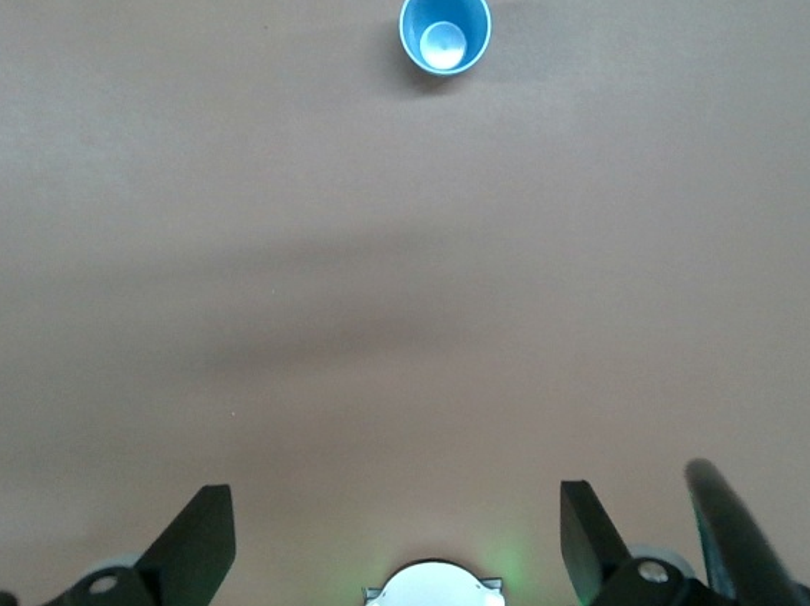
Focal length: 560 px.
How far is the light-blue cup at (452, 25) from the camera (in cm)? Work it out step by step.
Real size ≈ 8.4 cm
Endpoints: (400, 25), (491, 25)
Apparent size = 491 − 400 = 91 px
Distance = focal length × real size ÷ apparent size = 560 × 8.4 ÷ 91 = 51.7 cm
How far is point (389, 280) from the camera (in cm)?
63.1
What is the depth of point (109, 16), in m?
0.564
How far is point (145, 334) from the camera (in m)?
0.653
